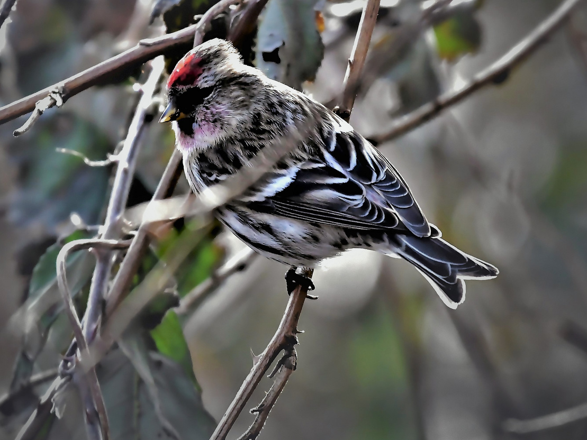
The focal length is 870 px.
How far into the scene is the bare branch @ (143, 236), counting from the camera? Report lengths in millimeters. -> 274 mm
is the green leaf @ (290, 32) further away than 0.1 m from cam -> yep
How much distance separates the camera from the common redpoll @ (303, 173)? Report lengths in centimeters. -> 28.1 cm
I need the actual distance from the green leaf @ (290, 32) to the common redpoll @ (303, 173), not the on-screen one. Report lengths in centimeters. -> 4.7 cm
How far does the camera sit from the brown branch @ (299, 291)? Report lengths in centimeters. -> 28.7 cm
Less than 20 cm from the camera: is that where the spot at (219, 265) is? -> nope
